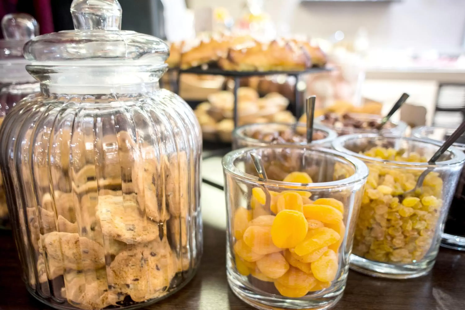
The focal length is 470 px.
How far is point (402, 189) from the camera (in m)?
0.448
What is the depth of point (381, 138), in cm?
54.9
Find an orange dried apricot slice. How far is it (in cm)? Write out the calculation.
Location: (316, 240)
Opposite edges: (294, 250), (336, 232)
Apparent size = √((336 - 294)² + (250 - 232)²) = 46 px
Actual size ≈ 3.9 cm
Depth = focal length × actual size / apparent size = 470 × 3.9 / 46 = 39.8 cm
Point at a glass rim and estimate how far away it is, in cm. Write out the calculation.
Location: (303, 186)
Opposite edges: (221, 162), (368, 172)
Apparent size = √((368 - 221)² + (172 - 162)²) = 147 px
Actual size ≈ 13.0 cm
Depth = focal length × actual size / apparent size = 470 × 13.0 / 147 = 41.6 cm
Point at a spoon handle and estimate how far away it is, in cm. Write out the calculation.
Location: (310, 117)
Opposite edges: (309, 143), (310, 96)
Apparent size = √((310 - 309)² + (143 - 96)²) = 47 px
Actual size ≈ 5.4 cm
Depth = focal length × actual size / apparent size = 470 × 5.4 / 47 = 54.0 cm
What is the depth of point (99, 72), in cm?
39.2
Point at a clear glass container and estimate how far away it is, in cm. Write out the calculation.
Location: (280, 135)
Opposite edges: (232, 135), (336, 134)
Apparent size = √((336 - 232)² + (135 - 134)²) = 104 px
Actual size ≈ 13.3 cm
Depth = focal length × actual size / apparent size = 470 × 13.3 / 104 = 60.1 cm
